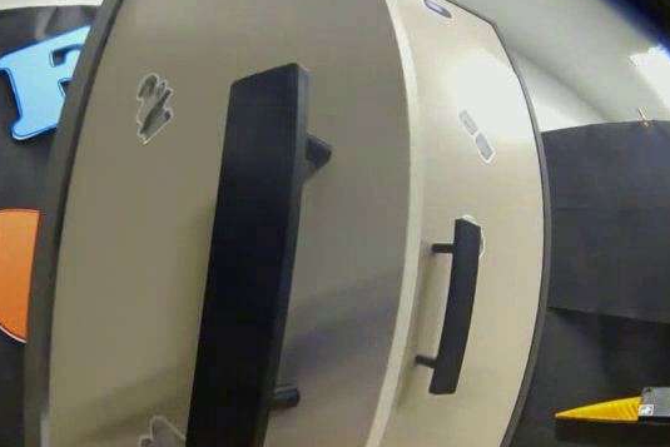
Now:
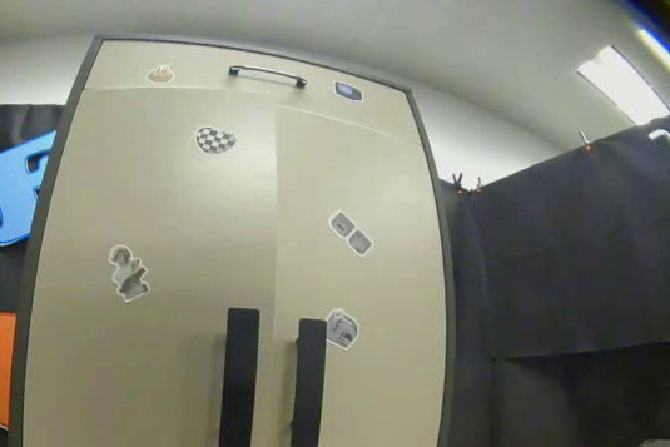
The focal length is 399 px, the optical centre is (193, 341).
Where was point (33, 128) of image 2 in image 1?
[60, 26]
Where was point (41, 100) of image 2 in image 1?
[71, 2]
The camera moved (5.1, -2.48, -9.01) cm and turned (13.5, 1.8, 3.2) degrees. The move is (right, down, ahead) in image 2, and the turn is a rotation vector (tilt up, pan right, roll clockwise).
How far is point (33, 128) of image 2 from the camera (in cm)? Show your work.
Match in image 1: (60, 26)
Lens distortion: too large to triangulate
Depth by eye ≈ 92.4 cm
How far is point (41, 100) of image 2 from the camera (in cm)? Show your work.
Match in image 1: (71, 2)
Lens distortion: too large to triangulate
Depth by eye ≈ 95.9 cm
